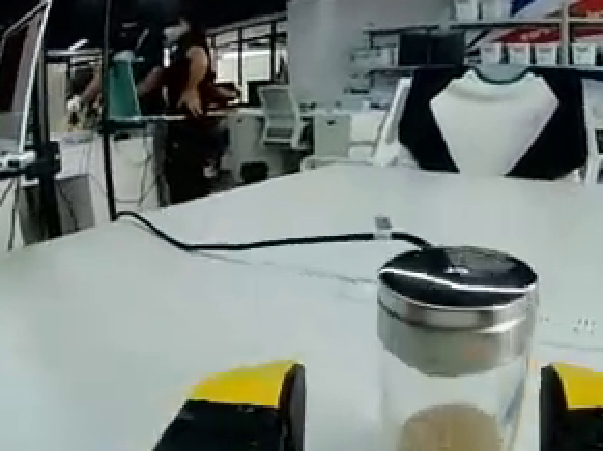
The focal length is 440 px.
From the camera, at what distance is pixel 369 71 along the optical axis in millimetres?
5432

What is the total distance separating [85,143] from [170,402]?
6.427 ft

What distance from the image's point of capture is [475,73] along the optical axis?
1.00 m

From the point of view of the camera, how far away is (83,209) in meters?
1.97

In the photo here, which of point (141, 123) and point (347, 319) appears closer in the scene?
point (347, 319)

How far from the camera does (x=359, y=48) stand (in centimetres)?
548.1

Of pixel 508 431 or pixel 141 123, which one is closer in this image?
pixel 508 431

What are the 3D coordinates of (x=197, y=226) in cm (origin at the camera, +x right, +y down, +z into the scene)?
(-15.8, 0.4, 64.9)

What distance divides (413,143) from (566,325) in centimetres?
82.3

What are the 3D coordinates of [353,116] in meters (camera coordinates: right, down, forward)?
(0.383, -0.829, 3.250)

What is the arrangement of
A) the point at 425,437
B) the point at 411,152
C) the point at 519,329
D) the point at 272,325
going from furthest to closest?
the point at 411,152 → the point at 272,325 → the point at 425,437 → the point at 519,329

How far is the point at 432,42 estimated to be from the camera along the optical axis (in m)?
3.43

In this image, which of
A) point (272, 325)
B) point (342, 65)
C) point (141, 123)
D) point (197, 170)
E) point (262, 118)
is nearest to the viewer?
point (272, 325)

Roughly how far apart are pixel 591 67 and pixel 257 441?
4.97 metres

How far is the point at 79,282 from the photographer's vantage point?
460 mm

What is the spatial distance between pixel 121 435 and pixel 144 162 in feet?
6.36

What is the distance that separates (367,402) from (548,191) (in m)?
0.66

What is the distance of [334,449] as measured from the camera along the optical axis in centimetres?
22.0

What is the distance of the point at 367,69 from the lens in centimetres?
543.2

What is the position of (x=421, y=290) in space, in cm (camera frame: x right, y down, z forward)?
(3.7, 2.1, 13.2)

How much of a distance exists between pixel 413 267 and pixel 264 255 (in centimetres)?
38.6

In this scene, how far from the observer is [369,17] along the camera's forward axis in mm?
5329

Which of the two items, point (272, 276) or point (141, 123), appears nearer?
point (272, 276)
